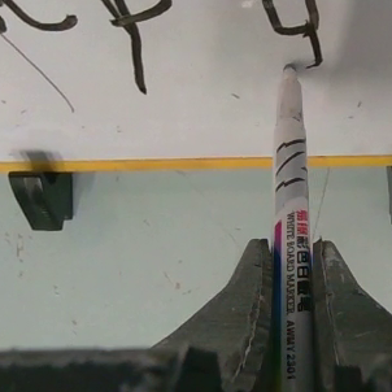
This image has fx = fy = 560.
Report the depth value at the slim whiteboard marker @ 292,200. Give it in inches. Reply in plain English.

Close to 5.1 inches.

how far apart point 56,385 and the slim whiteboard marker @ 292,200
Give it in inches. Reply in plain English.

3.9 inches or so.

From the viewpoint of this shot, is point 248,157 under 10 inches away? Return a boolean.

True

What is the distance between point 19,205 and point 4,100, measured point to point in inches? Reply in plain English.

It's about 1.9 inches.

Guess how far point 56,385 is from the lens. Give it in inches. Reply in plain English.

Approximately 1.4 inches.

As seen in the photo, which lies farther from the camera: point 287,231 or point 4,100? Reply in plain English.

It would be point 4,100.

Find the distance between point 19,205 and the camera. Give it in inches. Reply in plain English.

Somewhere near 9.5 inches.

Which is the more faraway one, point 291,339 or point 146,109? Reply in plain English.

Looks like point 146,109.

